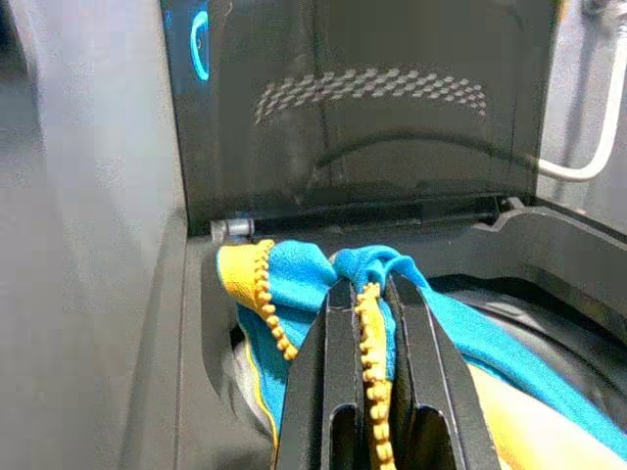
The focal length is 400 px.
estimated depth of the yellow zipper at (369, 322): 8.3 centimetres
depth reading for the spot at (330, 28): 39.7 centimetres
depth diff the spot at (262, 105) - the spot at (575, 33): -24.9 centimetres
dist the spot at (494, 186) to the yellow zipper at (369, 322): 48.1 centimetres
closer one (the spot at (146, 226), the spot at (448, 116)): The spot at (448, 116)
